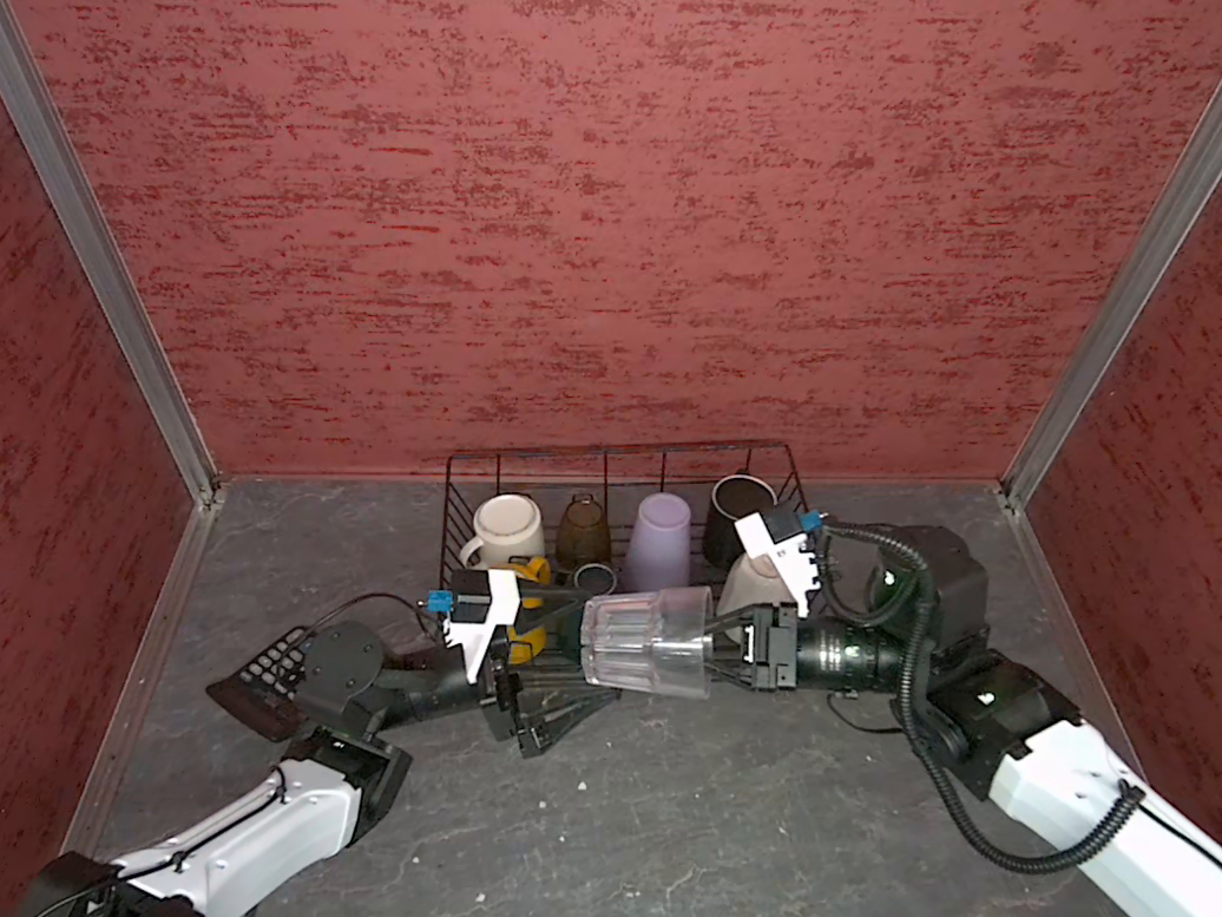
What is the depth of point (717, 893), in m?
0.87
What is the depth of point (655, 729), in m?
0.99
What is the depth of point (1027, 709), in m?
0.55
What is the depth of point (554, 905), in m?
0.86
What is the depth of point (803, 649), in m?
0.63
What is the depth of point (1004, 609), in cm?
110.9
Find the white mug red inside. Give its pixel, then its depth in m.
(506, 528), 1.046 m
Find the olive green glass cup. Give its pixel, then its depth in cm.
(583, 530), 105.4 cm
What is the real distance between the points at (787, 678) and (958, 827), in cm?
14.2
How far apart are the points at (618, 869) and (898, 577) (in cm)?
46.9
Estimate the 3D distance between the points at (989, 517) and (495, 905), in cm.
85.8
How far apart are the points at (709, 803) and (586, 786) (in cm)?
13.5
